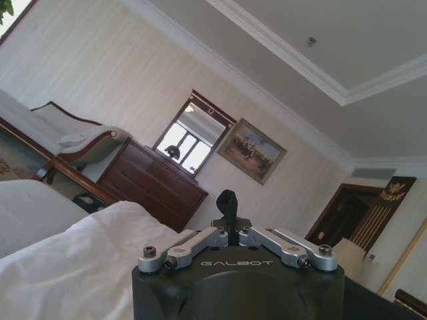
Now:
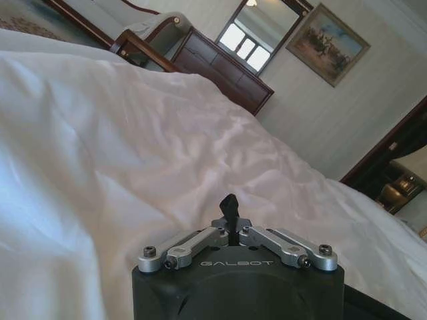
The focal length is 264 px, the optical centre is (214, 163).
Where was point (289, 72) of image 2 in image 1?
[221, 173]
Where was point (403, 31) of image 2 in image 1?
[309, 139]
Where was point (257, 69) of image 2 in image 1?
[193, 172]
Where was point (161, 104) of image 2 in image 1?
[39, 307]
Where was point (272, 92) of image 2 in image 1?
[206, 194]
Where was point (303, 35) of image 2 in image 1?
[230, 142]
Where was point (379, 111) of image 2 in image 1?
[303, 204]
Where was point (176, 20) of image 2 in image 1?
[113, 133]
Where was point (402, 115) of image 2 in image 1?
[323, 207]
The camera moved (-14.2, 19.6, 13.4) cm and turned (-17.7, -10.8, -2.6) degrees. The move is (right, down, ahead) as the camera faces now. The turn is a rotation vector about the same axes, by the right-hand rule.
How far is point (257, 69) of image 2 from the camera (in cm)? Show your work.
Same point in image 1: (193, 172)
Lens distortion: small
Without the rotation = (193, 172) rotated by (17.7, 10.8, 2.6) degrees = (245, 88)
Shift in y = 88 - 69 = 19 px
Pixels from centre = 88 - 163 = -75 px
Depth = (focal length * move down - pixels from centre * move ahead) / shift = (264 * 19.6 - (-75) * 13.4) / 19 = (5174.4 - (-1005)) / 19 = 6179.4 / 19 = 325.2 cm
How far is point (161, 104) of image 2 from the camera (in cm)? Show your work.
Same point in image 1: (39, 307)
Lens distortion: small
Without the rotation = (39, 307) rotated by (17.7, 10.8, 2.6) degrees = (113, 200)
Shift in y = 200 - 104 = 96 px
Pixels from centre = 200 - 163 = 37 px
Depth = (focal length * move down - pixels from centre * move ahead) / shift = (264 * 19.6 - 37 * 13.4) / 96 = (5174.4 - 495.8) / 96 = 4678.6 / 96 = 48.7 cm
